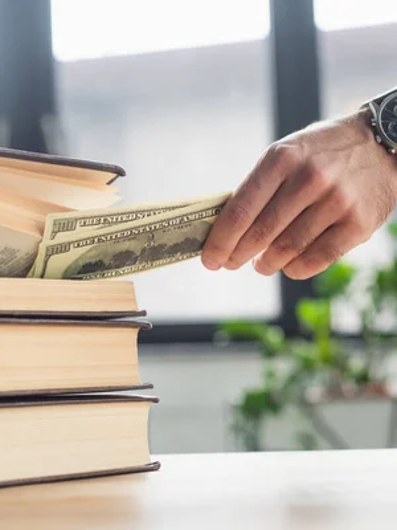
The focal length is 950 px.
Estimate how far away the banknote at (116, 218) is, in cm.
70.0
